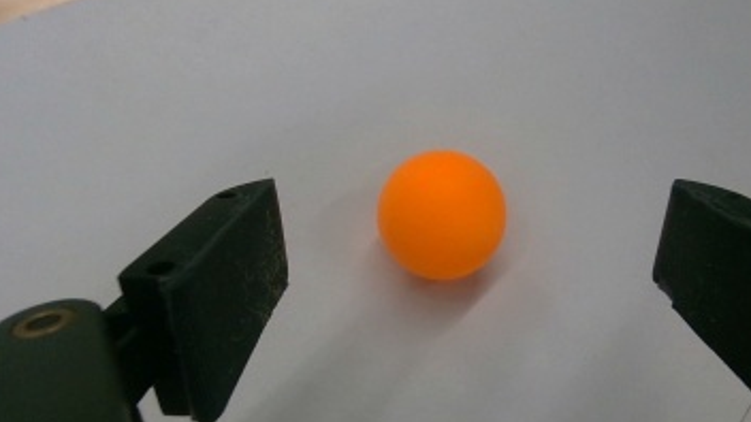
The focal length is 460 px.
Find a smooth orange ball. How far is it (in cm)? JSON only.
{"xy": [442, 218], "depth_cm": 12.9}
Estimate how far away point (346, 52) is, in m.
0.204
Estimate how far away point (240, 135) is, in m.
0.174
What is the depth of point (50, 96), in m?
0.172
